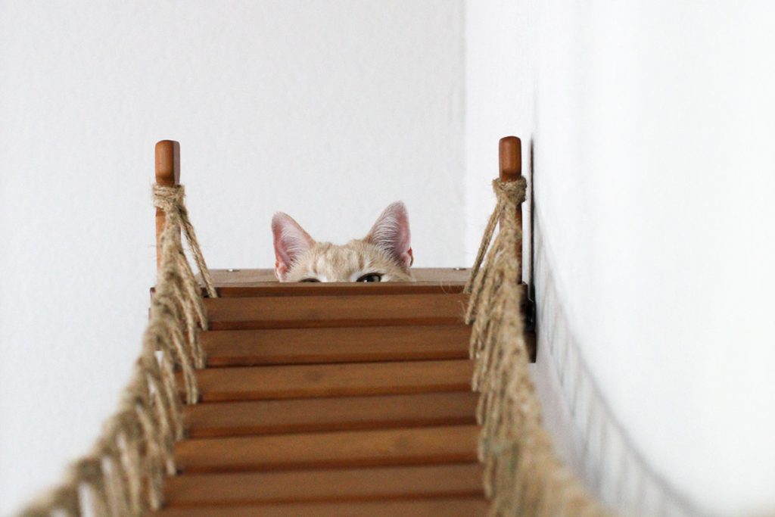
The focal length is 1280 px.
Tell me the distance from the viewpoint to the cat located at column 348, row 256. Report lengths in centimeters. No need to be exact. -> 129 cm
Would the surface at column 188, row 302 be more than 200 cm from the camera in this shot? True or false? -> False
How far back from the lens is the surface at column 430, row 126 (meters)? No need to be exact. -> 1.65 m
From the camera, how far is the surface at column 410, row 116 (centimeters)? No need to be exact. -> 165 cm
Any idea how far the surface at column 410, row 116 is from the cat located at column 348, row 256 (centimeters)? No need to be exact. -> 41 cm
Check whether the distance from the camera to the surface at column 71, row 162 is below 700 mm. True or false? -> False
